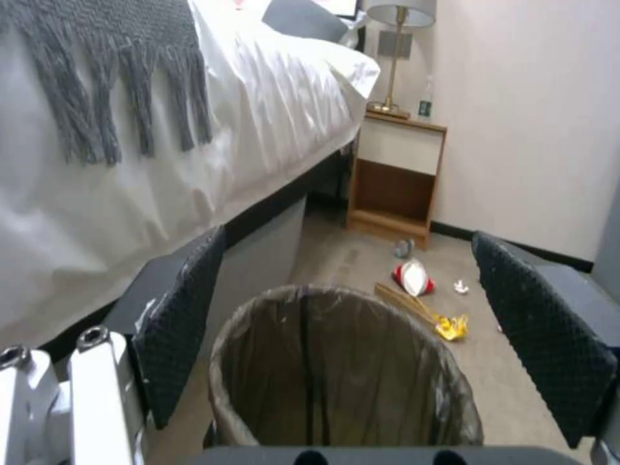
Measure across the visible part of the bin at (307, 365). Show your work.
Real span ~ 23.6 cm
Endpoints: (210, 365), (456, 365)
Apparent span = 456 - 210 = 246 px
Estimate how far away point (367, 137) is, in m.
1.34
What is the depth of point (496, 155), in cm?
146.5
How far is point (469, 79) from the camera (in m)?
1.43
